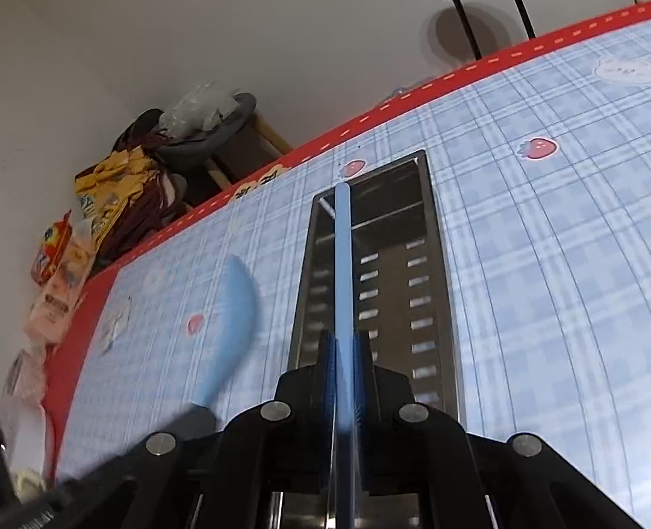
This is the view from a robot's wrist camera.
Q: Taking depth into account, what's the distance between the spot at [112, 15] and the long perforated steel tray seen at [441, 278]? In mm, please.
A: Just about 1297 mm.
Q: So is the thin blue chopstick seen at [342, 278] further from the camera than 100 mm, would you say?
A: yep
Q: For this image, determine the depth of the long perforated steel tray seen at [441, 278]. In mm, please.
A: Approximately 220 mm.
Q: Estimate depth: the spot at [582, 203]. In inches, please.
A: That's 7.5 in.
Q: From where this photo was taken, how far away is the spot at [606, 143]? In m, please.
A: Somewhere near 0.196 m.
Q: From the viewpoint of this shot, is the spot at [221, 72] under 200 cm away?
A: yep
